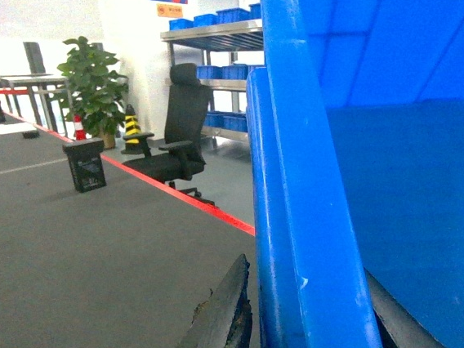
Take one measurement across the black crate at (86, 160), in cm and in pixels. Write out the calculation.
Actual size ≈ 14.6 cm
Edges: (81, 140), (95, 189)
Size in the image = √((95 - 81)² + (189 - 140)²) = 51 px
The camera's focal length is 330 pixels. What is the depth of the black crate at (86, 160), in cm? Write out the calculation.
Depth = focal length · actual size / size in the image = 330 · 14.6 / 51 = 94.5 cm
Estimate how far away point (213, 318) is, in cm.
7.8
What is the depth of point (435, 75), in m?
0.266
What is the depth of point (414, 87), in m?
0.276
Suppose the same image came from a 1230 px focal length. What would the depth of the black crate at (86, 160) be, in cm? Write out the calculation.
Depth = focal length · actual size / size in the image = 1230 · 14.6 / 51 = 352.1 cm
